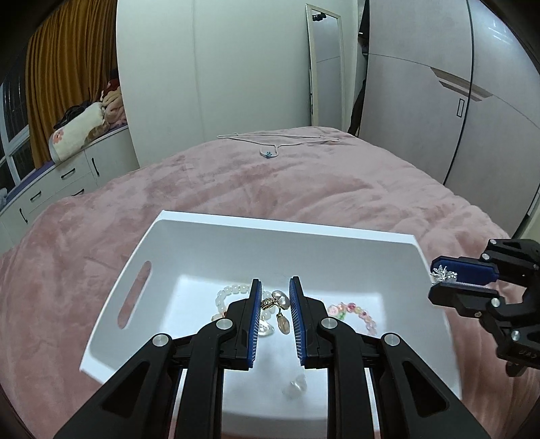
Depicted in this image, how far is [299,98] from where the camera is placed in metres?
1.24

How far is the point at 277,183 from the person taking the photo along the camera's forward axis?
1.306 ft

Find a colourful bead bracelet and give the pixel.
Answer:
(358,311)

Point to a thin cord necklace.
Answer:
(270, 142)

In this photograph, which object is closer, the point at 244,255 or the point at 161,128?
the point at 244,255

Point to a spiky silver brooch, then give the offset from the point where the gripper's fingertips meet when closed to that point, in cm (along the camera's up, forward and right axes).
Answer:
(442, 273), offset (0.6, -2.1, 12.2)

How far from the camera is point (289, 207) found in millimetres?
358

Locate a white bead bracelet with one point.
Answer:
(230, 292)

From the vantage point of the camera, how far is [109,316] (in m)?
0.12

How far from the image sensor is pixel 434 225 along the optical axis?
31.5cm

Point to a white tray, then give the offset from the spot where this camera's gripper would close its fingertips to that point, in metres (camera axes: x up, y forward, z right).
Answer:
[270,223], offset (0.044, 0.071, -0.001)

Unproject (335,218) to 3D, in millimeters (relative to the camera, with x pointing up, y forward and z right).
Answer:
(24, 337, 106)

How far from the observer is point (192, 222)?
20.0cm

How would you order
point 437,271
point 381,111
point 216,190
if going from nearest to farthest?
point 437,271 → point 216,190 → point 381,111

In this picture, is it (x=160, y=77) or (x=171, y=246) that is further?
(x=160, y=77)

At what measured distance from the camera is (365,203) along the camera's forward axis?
0.37 meters

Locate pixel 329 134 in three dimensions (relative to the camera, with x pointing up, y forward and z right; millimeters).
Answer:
(341, 642, 198)

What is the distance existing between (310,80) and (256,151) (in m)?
1.16

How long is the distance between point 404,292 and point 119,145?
1485 mm

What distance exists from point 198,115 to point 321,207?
952 millimetres

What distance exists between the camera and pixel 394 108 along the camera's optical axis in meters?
1.22

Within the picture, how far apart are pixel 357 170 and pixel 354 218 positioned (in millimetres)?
187
